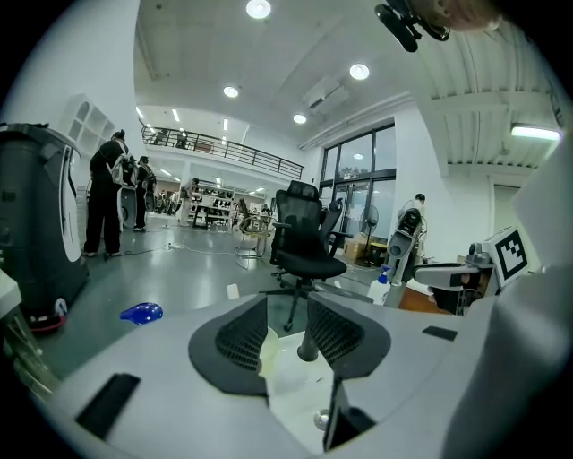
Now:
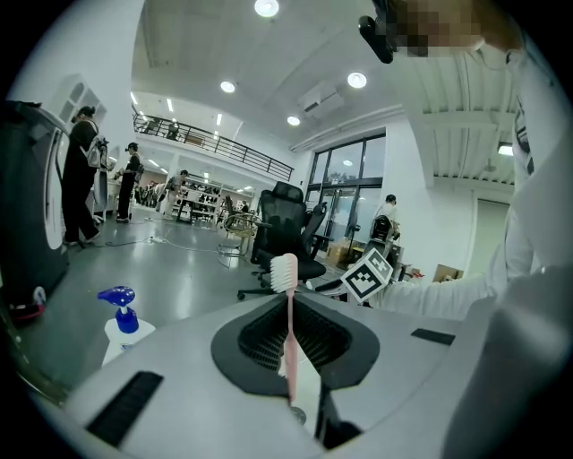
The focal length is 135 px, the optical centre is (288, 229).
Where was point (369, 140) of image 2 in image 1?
[378, 131]
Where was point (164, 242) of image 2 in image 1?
[182, 248]
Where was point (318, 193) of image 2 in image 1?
[330, 189]
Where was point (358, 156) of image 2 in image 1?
[369, 148]
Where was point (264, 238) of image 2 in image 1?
[281, 239]
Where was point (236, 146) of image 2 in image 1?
[245, 149]
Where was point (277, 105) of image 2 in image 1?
[282, 104]
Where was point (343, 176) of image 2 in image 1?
[354, 170]
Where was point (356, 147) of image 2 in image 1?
[366, 139]
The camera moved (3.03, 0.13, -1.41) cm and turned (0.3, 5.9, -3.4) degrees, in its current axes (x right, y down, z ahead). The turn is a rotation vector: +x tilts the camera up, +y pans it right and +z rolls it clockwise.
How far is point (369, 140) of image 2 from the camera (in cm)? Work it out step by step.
Same point in image 1: (378, 131)
Lens distortion: too large to triangulate
Estimated depth ≈ 403.3 cm
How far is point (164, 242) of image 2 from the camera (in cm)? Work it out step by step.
Same point in image 1: (182, 248)
Lens distortion: too large to triangulate
Estimated depth ≈ 171.0 cm
